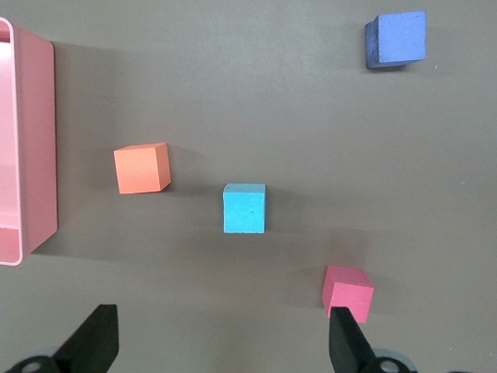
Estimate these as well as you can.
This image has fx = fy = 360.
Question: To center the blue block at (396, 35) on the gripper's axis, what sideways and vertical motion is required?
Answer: Right by 198 mm and up by 218 mm

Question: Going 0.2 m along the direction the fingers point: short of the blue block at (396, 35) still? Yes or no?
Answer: Yes

